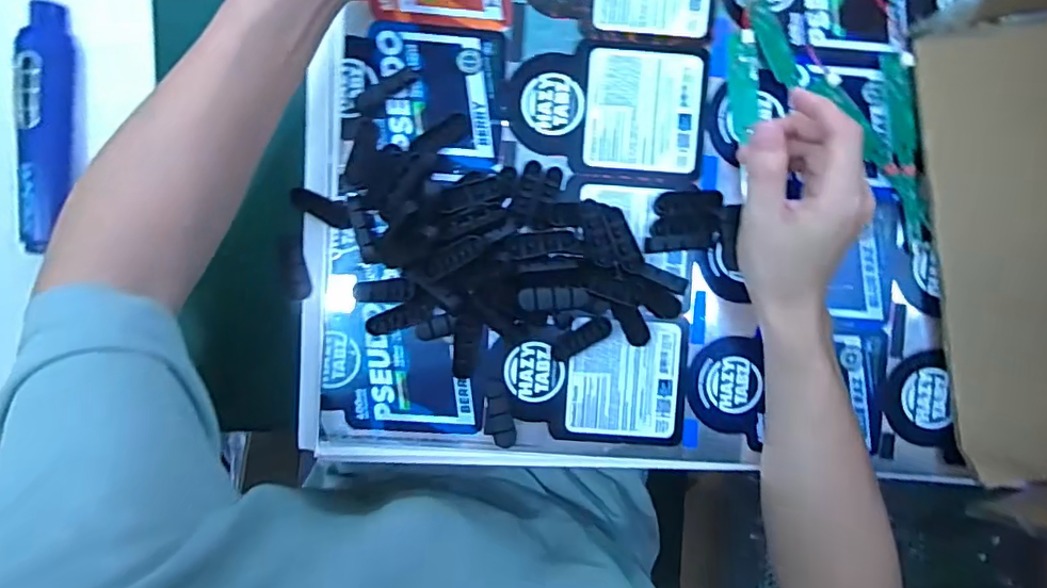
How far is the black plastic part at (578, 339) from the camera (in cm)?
43.3
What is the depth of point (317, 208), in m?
0.424
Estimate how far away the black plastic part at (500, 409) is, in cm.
43.3
